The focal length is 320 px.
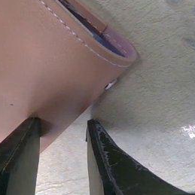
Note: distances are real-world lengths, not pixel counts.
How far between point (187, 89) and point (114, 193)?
72 mm

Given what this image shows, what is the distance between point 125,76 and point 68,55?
0.098ft

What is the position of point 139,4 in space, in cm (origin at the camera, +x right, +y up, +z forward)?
(1.6, 3.5, 12.0)

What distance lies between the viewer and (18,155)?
3.85 inches

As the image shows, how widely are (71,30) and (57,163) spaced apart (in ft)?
0.279

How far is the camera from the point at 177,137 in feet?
0.473

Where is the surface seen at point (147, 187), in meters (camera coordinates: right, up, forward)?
(0.011, -0.020, 0.076)

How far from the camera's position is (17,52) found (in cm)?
12.4

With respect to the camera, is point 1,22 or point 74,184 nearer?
point 1,22

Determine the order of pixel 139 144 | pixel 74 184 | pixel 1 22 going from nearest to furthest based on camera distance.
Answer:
pixel 1 22, pixel 139 144, pixel 74 184

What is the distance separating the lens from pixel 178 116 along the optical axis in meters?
0.139

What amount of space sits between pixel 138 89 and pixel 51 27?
4.6cm

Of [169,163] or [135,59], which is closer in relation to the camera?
[135,59]

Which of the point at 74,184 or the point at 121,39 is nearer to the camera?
the point at 121,39

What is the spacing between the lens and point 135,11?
0.400 ft

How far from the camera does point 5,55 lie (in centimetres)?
12.6

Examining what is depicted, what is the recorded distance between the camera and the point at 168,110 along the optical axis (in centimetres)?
13.9

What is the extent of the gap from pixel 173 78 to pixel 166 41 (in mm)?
16

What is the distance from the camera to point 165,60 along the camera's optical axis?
12.8 centimetres

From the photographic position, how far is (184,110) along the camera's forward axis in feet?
0.448

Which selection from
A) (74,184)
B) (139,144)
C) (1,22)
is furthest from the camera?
(74,184)

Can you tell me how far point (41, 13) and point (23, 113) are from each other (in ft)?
0.155

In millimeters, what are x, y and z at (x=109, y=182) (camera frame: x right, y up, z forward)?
(3, -20, 80)
